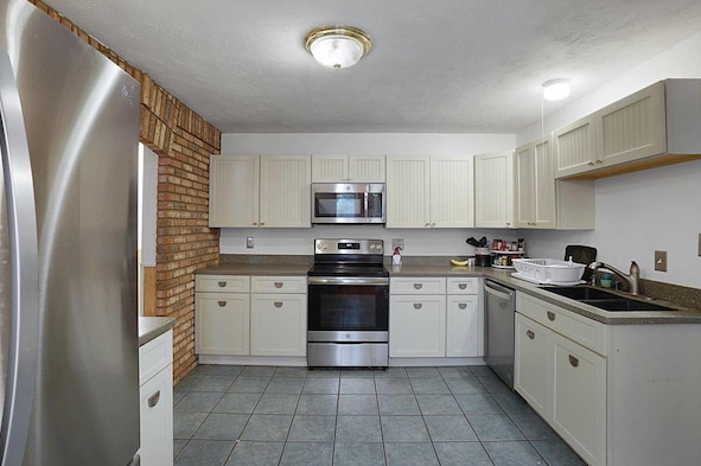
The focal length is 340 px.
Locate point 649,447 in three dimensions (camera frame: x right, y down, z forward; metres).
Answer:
(1.46, 1.05, 1.66)

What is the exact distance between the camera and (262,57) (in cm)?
207

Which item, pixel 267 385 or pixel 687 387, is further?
pixel 267 385

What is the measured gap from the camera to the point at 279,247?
374cm

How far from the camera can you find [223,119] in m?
3.26

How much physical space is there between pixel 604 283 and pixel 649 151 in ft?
3.30

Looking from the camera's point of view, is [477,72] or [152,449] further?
[477,72]

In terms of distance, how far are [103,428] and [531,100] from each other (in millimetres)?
3220

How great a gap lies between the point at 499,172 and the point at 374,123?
134cm

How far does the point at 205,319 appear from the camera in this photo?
316 cm

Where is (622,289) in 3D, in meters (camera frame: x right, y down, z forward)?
(1.81, 0.38, 2.25)

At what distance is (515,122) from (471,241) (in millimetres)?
1267

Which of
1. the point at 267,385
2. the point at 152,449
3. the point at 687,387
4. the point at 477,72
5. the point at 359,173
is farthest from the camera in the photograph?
the point at 359,173

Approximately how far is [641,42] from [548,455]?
7.91 feet

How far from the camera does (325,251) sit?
143 inches

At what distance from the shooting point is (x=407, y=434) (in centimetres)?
216

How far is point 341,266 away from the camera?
11.8ft

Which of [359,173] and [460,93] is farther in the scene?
[359,173]

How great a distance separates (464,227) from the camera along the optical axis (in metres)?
3.49

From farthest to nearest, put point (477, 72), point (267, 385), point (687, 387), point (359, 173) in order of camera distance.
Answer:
1. point (359, 173)
2. point (267, 385)
3. point (477, 72)
4. point (687, 387)

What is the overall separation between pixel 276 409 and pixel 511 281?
6.58ft

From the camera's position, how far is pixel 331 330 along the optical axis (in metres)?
3.10

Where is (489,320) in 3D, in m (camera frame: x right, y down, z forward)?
(1.23, 0.78, 3.02)
